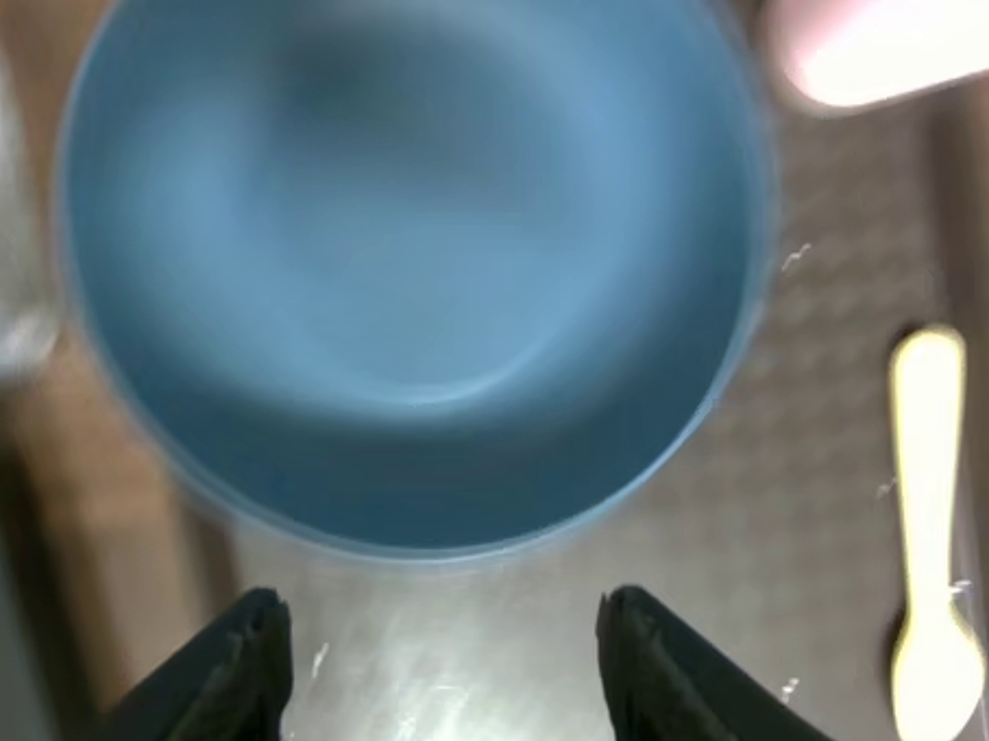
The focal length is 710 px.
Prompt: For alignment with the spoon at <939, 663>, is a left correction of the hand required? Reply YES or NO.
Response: NO

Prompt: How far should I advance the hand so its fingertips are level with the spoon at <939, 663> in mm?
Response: 121 mm

